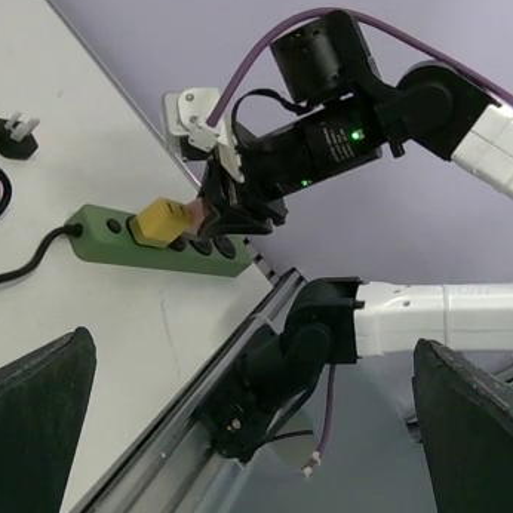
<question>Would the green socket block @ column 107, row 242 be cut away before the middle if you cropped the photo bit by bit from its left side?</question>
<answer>Yes</answer>
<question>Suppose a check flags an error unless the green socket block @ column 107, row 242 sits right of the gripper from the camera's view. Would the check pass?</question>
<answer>No</answer>
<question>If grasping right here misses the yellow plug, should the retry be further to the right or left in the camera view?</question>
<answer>Left</answer>
